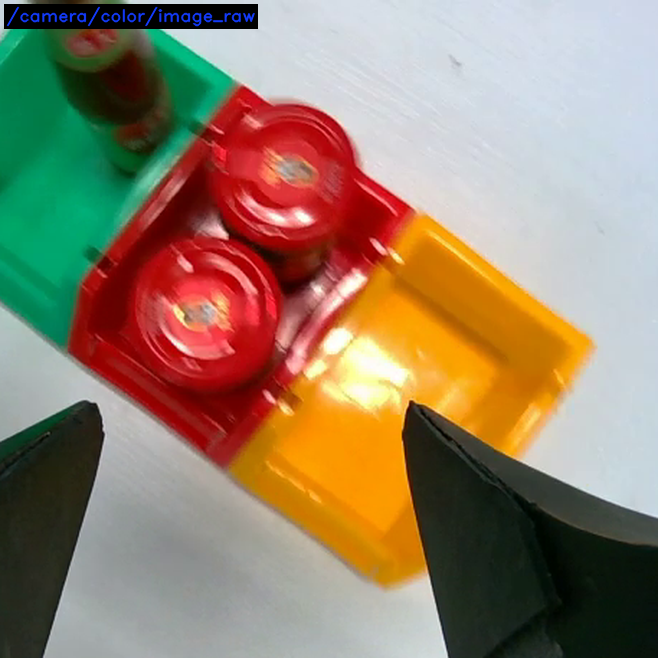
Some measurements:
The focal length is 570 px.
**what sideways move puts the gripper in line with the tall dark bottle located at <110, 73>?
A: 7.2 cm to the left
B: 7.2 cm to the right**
A

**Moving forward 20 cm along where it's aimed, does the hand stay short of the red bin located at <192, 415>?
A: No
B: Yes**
A

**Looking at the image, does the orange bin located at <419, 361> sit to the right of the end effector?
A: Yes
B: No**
A

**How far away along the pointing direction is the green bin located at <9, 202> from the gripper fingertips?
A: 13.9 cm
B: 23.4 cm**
B

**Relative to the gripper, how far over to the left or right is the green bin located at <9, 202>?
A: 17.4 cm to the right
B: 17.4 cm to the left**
B

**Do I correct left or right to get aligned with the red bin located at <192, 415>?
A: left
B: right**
A

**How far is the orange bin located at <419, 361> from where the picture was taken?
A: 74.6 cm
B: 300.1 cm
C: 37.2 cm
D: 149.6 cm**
C

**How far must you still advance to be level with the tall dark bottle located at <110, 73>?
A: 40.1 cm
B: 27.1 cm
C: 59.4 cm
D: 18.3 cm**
D

